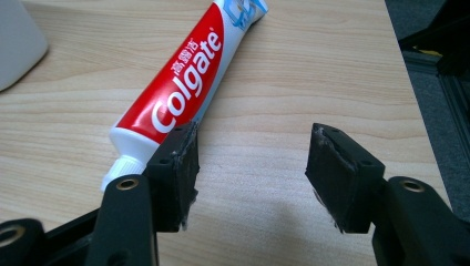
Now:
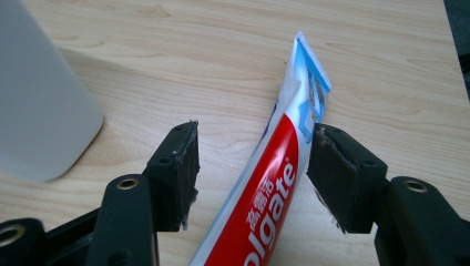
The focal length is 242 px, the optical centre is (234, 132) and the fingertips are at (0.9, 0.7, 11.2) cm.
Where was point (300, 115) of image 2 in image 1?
[225, 1]
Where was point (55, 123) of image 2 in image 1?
out of view
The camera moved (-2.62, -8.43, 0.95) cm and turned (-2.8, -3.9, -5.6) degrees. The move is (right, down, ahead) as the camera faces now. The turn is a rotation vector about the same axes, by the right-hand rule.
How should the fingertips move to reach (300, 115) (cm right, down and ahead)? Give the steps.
Same point in image 1: (225, 1)
Lens distortion: small
Without the rotation = (225, 1) rotated by (2.8, 3.9, 5.6) degrees = (255, -14)
Parallax in y = -14 - 115 = -129 px
Pixels from centre = -14 - 132 = -146 px
Depth = (focal length * move down - pixels from centre * move ahead) / parallax = (242 * (-8.43) - (-146) * 0.95) / (-129) = (-2040.06 - (-138.7)) / (-129) = -1901.36 / (-129) = 14.7 cm
Right of the camera = (x - centre x) * depth / focal length = (300 - 234) * 14.7 / 242 = 4.0 cm
Down from the camera = (y - centre y) * depth / focal length = (115 - 132) * 14.7 / 242 = -1.0 cm
Offset = (right, down, depth) - fingertips = (4.0, -1.0, 14.7) - (0.9, 0.7, 11.2) = (3.1, -1.7, 3.5) cm
Between the fingers? no
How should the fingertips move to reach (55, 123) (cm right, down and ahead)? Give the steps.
Same point in image 1: out of view, so can't triangulate
Depth by eye: about 14.7 cm
Right of the camera = (x - centre x) * depth / focal length = (55 - 234) * 14.7 / 242 = -10.9 cm
Down from the camera = (y - centre y) * depth / focal length = (123 - 132) * 14.7 / 242 = -0.5 cm
Offset = (right, down, depth) - fingertips = (-10.9, -0.5, 14.7) - (0.9, 0.7, 11.2) = (-11.8, -1.2, 3.5) cm
Between the fingers? no
